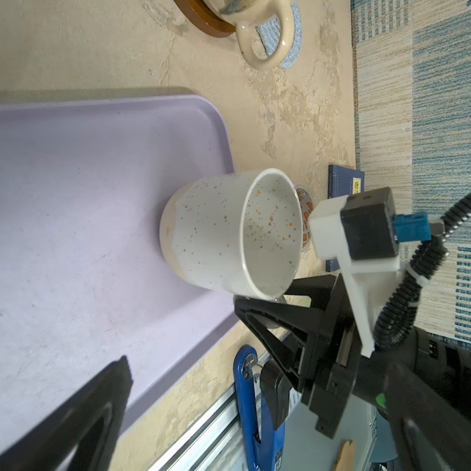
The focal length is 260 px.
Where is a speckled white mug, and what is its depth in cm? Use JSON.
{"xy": [230, 229], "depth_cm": 17.3}
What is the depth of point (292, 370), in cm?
20.2
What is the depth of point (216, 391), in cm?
29.4
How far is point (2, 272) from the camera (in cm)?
15.3
